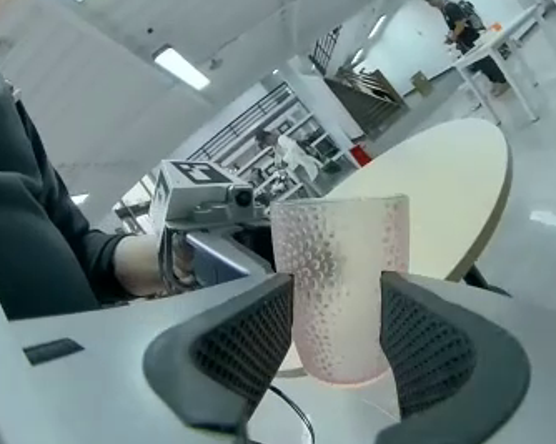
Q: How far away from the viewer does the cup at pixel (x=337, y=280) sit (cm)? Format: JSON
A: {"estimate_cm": 11.7}
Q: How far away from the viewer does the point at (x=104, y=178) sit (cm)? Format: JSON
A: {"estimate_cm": 408.9}
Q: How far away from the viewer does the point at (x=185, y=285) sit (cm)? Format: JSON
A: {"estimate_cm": 23.1}
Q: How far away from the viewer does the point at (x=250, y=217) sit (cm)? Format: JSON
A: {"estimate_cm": 25.0}
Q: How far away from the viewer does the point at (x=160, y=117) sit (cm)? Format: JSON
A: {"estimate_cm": 368.1}
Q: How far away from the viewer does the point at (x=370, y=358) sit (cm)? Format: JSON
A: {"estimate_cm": 12.7}
